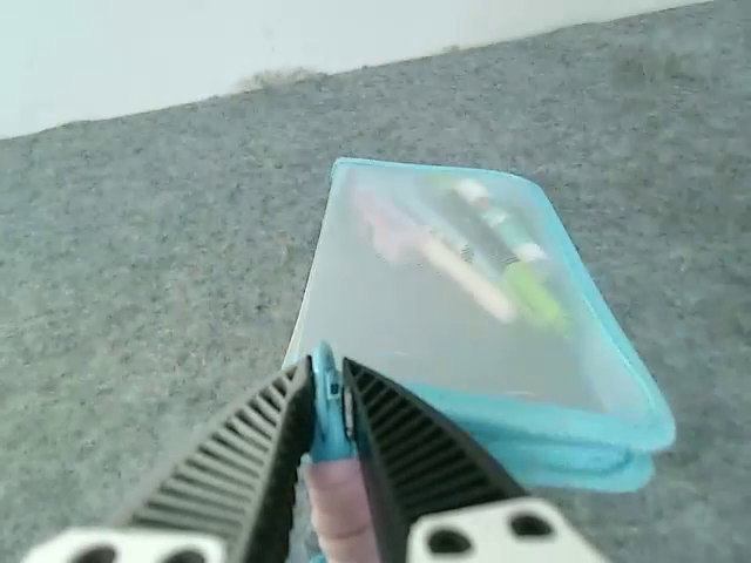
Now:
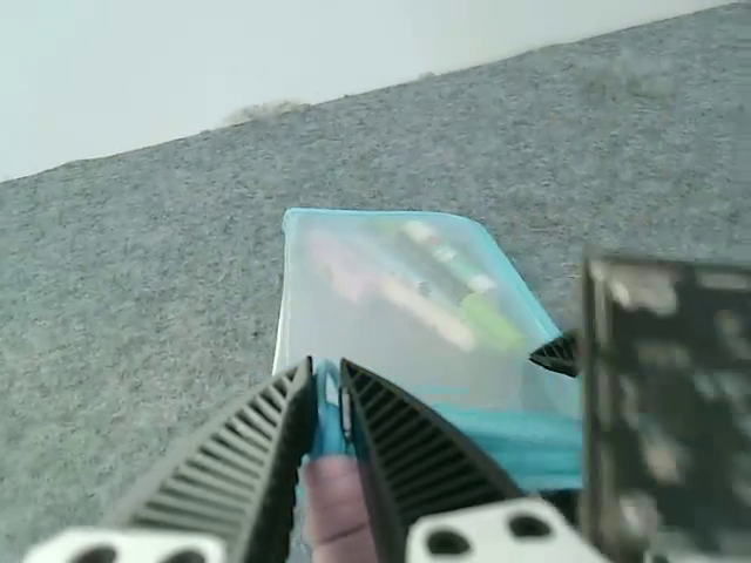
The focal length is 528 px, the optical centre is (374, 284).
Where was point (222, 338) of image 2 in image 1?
[222, 310]
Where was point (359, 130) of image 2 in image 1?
[378, 102]
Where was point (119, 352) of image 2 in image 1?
[110, 320]
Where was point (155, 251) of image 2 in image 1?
[155, 217]
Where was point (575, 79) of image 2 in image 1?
[610, 58]
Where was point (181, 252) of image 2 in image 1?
[182, 219]
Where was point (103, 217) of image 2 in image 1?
[102, 180]
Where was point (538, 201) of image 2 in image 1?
[568, 181]
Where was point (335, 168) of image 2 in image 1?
[350, 139]
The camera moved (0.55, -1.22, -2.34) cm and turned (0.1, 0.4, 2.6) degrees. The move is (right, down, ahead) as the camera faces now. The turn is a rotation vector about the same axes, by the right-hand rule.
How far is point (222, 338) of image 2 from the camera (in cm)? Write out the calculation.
In image 1: (222, 310)
Lens distortion: small
Without the rotation = (222, 310) rotated by (-0.1, -0.4, -2.6) degrees = (219, 318)
Shift in y = 318 - 338 = -20 px
Pixels from centre = 318 - 284 = 34 px
Depth = (focal length * move down - pixels from centre * move ahead) / shift = (528 * (-1.22) - 34 * (-2.34)) / (-20) = (-644.16 - (-79.56)) / (-20) = -564.6 / (-20) = 28.2 cm
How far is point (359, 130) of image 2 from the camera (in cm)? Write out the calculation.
In image 1: (378, 102)
Lens distortion: small
Without the rotation = (378, 102) rotated by (-0.1, -0.4, -2.6) degrees = (366, 103)
Shift in y = 103 - 130 = -27 px
Pixels from centre = 103 - 284 = -181 px
Depth = (focal length * move down - pixels from centre * move ahead) / shift = (528 * (-1.22) - (-181) * (-2.34)) / (-27) = (-644.16 - 423.54) / (-27) = -1067.7 / (-27) = 39.5 cm
